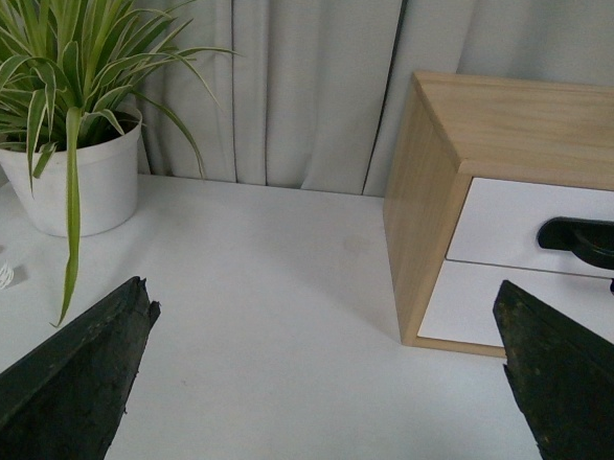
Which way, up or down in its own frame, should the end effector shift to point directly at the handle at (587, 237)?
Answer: down
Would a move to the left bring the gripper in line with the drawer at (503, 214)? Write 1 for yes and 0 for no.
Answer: 0
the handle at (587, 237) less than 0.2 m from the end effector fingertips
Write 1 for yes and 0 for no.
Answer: 0
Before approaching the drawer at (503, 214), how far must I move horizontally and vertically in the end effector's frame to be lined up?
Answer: 0.164 m right, 0.094 m down
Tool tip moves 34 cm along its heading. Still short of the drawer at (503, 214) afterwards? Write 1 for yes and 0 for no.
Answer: 0
